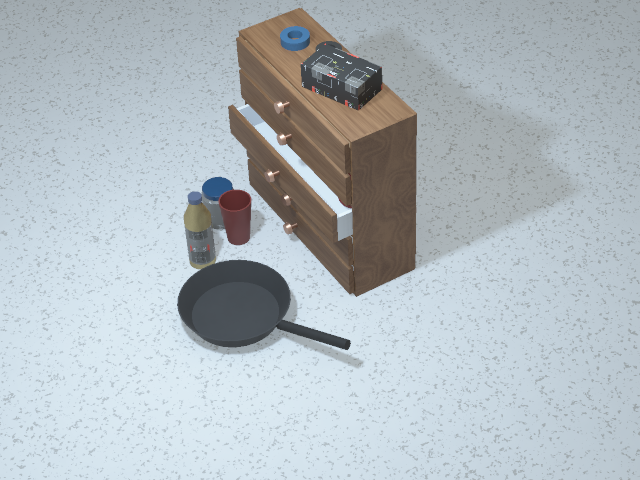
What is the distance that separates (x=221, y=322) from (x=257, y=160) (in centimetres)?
37.1

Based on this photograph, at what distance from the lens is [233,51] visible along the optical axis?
387.4cm

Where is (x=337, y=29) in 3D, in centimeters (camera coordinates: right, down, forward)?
(4.6, -55.1, 392.8)

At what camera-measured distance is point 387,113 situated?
297.8 cm

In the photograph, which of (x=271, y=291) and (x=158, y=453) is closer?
(x=158, y=453)

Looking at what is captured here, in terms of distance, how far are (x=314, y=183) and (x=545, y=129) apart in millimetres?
687

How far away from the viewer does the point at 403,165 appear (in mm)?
3042

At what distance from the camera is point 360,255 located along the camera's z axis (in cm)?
313.7

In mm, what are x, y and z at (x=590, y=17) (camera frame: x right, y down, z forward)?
(708, -582, 3924)

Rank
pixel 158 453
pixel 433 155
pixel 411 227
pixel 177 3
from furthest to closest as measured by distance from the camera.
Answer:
pixel 177 3
pixel 433 155
pixel 411 227
pixel 158 453

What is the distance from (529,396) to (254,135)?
81.1cm

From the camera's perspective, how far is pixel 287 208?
3.33 metres

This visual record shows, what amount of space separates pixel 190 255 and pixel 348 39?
0.90 m

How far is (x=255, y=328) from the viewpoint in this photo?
124.03 inches

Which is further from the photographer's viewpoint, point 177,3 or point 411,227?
point 177,3

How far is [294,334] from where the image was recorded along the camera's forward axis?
10.299 ft

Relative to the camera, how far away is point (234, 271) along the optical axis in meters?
3.25
